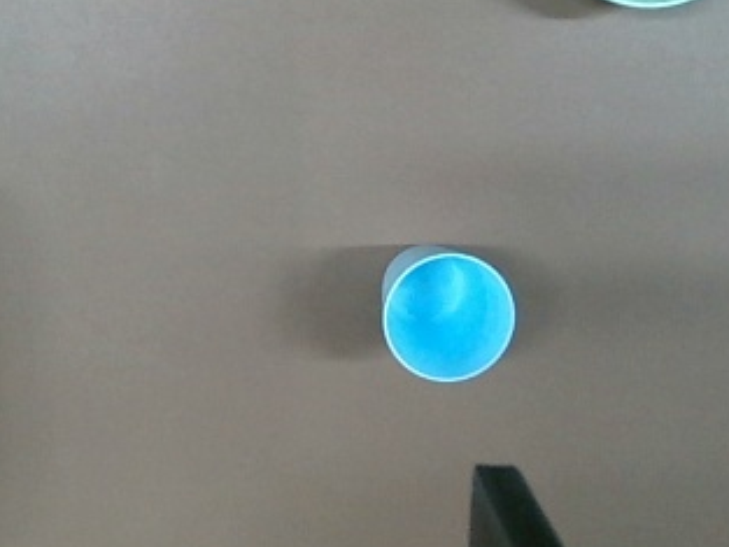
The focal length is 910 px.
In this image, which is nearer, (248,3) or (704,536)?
(248,3)

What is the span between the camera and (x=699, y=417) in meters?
0.664

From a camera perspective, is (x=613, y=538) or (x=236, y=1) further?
(x=613, y=538)

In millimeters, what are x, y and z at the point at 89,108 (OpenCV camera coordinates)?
(-182, -109, 576)

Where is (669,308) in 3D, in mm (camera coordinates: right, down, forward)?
(205, 21, 645)

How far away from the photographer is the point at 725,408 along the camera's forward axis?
26.16 inches

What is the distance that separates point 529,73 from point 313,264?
19.2cm

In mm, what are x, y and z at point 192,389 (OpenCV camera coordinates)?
(-120, 79, 624)

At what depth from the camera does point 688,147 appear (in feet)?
2.044

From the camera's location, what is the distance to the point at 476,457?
0.654 m

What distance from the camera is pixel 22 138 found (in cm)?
57.5

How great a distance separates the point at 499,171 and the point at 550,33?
9.6 cm

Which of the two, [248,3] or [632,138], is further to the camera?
[632,138]

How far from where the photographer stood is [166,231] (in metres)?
0.599

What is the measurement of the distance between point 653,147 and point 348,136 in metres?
0.204

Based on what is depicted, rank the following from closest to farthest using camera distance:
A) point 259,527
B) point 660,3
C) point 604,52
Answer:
point 660,3
point 604,52
point 259,527

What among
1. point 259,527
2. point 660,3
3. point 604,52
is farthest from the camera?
point 259,527

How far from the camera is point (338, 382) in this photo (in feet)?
2.077

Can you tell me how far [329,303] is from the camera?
2.037 feet

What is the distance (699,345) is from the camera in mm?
653

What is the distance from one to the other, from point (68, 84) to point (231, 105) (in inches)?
4.30

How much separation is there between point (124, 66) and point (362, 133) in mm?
164

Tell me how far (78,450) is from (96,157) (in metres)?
0.205
